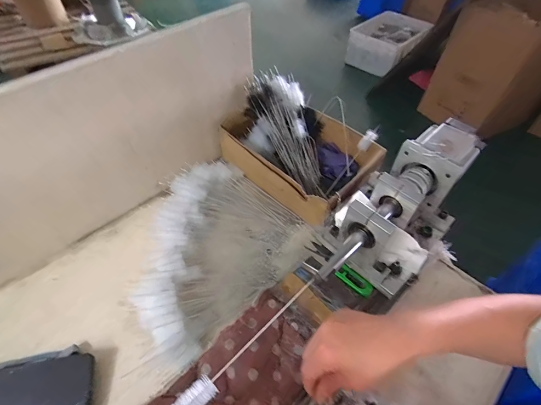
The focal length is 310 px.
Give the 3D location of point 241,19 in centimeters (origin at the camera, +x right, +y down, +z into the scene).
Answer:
(-5.0, -31.4, 52.8)

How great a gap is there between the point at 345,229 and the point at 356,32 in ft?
8.173

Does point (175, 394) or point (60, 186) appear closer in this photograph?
point (175, 394)

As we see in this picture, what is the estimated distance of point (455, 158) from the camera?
0.434 meters

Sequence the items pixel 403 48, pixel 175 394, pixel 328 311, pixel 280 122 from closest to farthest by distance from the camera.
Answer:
pixel 175 394, pixel 328 311, pixel 280 122, pixel 403 48

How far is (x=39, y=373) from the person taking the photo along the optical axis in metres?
0.391

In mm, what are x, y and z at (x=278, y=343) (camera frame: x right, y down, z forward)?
(10, 176, 383)

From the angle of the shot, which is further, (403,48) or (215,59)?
(403,48)

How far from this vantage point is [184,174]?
0.588 metres

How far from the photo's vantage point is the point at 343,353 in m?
0.303

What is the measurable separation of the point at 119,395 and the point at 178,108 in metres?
0.460

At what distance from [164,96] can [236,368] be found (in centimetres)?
44.2

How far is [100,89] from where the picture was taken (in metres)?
0.440

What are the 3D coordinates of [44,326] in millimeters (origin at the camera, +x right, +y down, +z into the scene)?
(-334, 183, 451)

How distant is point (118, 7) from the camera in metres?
2.306

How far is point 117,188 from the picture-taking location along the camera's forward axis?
55.5cm

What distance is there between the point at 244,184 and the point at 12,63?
2.495 m

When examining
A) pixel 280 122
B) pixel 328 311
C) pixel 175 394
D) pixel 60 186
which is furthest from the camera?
pixel 280 122

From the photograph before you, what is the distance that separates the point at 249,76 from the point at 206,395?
0.538 meters

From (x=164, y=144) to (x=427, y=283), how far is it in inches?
20.25

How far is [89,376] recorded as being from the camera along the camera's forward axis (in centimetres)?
39.8

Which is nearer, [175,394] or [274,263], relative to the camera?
[175,394]

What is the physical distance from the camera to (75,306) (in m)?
0.475
